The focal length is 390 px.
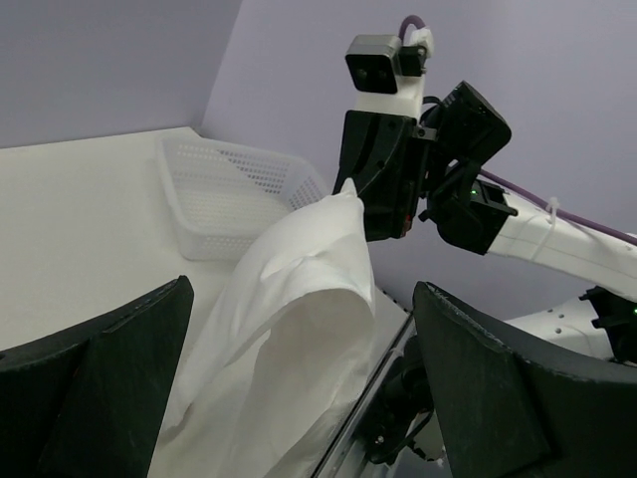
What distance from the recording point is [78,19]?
1.969ft

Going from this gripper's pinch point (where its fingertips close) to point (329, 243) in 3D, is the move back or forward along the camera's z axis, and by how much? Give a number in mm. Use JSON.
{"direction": "forward", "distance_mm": 76}

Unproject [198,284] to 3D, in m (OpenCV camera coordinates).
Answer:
(-0.192, 0.069, 0.632)

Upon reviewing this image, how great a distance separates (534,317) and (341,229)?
386mm

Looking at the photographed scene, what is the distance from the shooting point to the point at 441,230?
399 mm

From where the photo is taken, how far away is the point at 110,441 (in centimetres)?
9.3

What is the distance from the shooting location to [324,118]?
0.835 meters

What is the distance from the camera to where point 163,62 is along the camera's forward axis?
78.2 centimetres

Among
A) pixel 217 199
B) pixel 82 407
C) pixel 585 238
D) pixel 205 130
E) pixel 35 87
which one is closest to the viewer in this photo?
pixel 82 407

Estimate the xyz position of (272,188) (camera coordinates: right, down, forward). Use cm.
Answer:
(-10.3, -12.1, 89.3)

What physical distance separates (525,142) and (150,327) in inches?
28.02

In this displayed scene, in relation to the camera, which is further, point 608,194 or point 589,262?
point 608,194

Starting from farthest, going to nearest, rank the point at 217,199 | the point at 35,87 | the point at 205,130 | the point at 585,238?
the point at 205,130, the point at 217,199, the point at 35,87, the point at 585,238

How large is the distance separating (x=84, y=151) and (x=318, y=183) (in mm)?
460

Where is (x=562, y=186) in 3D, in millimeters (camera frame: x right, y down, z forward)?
(420, -94, 660)

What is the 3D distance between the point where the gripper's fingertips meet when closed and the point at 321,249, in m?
0.074

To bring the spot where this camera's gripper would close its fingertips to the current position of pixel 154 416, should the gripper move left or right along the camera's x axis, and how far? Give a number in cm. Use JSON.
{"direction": "left", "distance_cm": 4.3}

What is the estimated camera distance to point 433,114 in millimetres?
343

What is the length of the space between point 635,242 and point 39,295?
0.701m

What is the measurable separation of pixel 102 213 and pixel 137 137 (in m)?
0.261

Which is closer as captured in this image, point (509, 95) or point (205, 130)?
point (509, 95)

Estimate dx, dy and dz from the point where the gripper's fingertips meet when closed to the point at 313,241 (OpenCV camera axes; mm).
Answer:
(4, -18, 78)

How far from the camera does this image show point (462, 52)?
66.4 centimetres

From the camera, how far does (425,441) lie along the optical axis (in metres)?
0.569

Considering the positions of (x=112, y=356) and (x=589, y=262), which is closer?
(x=112, y=356)

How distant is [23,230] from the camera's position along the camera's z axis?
550 mm

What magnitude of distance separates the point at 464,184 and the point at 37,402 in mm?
358
